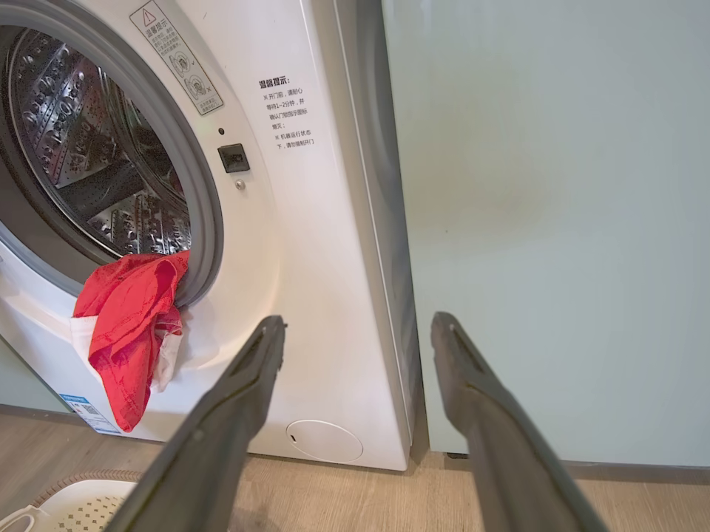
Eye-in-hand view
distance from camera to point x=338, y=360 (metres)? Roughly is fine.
0.40 m

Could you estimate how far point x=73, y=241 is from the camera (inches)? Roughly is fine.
19 in

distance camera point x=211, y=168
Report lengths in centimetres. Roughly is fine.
32 cm

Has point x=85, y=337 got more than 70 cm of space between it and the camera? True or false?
false

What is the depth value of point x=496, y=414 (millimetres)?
70 mm

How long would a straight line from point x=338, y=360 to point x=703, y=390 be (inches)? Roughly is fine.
14 in

